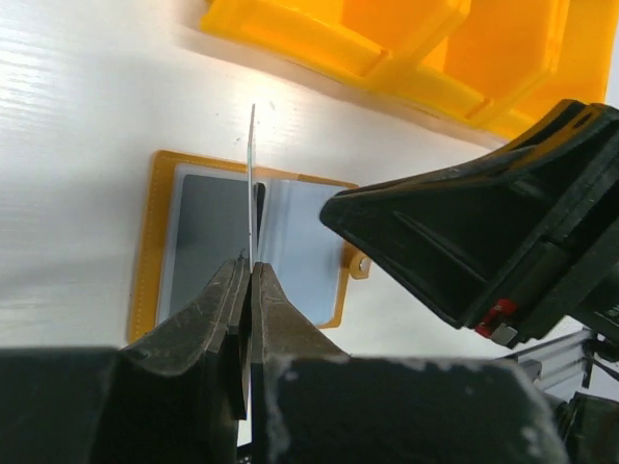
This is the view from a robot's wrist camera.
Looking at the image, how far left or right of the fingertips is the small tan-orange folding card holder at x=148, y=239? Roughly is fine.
Left: 6 centimetres.
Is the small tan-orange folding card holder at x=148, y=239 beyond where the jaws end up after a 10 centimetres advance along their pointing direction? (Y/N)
N.
